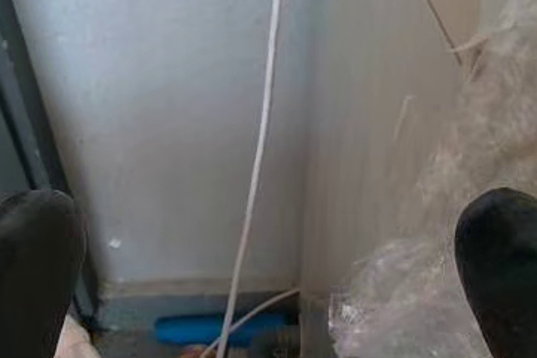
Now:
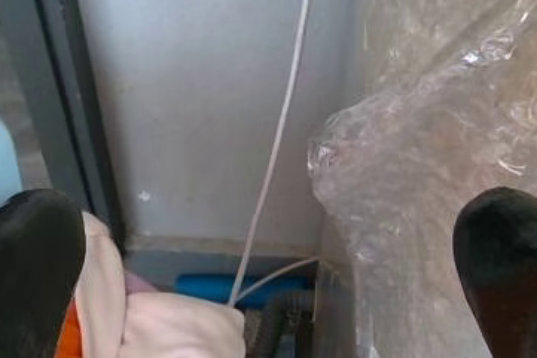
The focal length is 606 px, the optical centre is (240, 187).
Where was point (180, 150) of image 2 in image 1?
[148, 195]
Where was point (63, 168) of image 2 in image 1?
hidden
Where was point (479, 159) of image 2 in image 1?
hidden
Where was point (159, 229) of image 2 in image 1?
[133, 274]
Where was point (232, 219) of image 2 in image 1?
[208, 258]
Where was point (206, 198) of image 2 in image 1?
[178, 240]
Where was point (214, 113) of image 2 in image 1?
[181, 155]
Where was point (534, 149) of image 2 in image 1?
out of view
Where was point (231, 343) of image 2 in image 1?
out of view
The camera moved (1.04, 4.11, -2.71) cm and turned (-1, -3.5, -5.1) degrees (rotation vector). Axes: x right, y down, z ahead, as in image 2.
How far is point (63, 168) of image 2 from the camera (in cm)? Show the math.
Same point in image 1: hidden, so can't triangulate
Estimated depth ≈ 87.9 cm
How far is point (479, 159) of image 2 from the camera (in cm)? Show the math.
Same point in image 1: hidden, so can't triangulate
Estimated depth ≈ 15.6 cm
